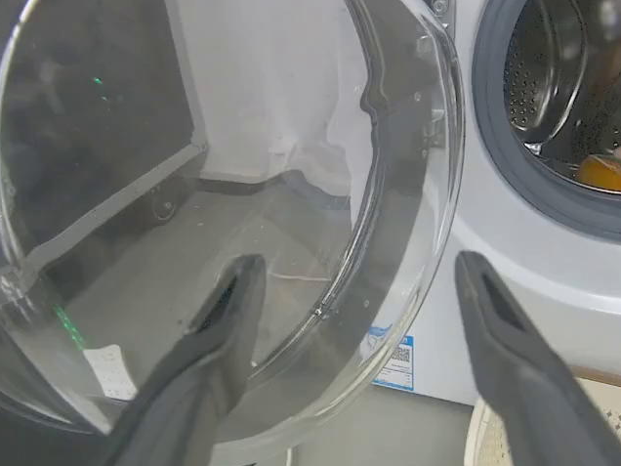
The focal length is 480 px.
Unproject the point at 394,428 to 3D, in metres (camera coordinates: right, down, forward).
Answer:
(0.121, 0.282, 0.677)

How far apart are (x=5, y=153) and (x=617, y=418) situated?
631 millimetres

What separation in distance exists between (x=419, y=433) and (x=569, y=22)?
0.66m

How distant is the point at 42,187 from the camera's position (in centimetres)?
20.3

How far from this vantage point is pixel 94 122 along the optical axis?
0.21 m

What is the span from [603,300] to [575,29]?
0.45m

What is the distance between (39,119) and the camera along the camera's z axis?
19.9 cm

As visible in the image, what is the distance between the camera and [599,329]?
19.78 inches

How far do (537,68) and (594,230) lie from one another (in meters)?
0.40

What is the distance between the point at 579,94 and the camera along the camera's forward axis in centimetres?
74.6

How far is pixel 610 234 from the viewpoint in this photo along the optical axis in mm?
462

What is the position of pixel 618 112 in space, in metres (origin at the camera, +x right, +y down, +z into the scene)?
(0.504, -0.198, 0.729)

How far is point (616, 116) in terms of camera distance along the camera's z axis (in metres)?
0.73

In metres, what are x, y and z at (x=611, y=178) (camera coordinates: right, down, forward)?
(0.413, -0.075, 0.614)

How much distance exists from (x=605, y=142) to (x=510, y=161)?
1.392 ft

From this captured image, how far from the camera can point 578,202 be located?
0.46m

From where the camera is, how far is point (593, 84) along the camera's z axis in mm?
728
